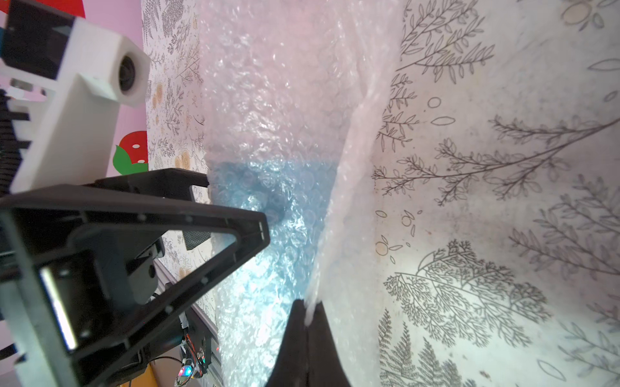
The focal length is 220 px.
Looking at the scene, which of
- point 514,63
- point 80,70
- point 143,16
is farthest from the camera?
point 143,16

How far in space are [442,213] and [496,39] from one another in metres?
0.09

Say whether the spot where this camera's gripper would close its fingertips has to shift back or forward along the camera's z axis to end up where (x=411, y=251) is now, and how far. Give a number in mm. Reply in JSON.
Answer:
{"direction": "forward", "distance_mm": 43}

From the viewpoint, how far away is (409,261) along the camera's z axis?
0.457 ft

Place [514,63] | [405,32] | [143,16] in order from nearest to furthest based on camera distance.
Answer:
[514,63], [405,32], [143,16]

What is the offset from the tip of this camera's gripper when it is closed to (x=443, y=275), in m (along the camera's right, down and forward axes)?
(0.080, -0.004, 0.032)

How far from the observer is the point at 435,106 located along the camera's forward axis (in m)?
0.12

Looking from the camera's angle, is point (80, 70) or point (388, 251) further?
point (388, 251)

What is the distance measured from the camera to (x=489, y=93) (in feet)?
0.36

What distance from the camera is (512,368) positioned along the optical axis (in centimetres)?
10.9

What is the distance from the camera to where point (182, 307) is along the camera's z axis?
0.10 m

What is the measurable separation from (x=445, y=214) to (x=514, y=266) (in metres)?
0.04

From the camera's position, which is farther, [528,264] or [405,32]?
[405,32]

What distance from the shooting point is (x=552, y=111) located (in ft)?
0.31

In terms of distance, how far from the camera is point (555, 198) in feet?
0.32

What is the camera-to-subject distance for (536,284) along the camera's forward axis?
3.99 inches

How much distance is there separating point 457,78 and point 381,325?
154 mm

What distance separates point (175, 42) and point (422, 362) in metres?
0.52

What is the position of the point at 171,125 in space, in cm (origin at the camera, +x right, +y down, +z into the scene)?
(-26.2, -11.6, 42.1)

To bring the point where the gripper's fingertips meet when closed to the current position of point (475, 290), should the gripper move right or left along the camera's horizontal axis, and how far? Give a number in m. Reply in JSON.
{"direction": "right", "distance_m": 0.091}

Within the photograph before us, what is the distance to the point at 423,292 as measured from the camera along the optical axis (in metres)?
0.14

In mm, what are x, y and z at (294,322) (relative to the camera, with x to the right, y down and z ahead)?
(-4, 45, 79)

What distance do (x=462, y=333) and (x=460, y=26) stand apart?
0.513 feet

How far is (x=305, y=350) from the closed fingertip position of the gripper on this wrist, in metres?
0.03

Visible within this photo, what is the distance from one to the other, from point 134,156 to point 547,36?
75.3cm

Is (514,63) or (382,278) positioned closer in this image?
(514,63)

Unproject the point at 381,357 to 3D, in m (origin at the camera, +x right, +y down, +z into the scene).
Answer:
(0.054, 0.113, 0.156)
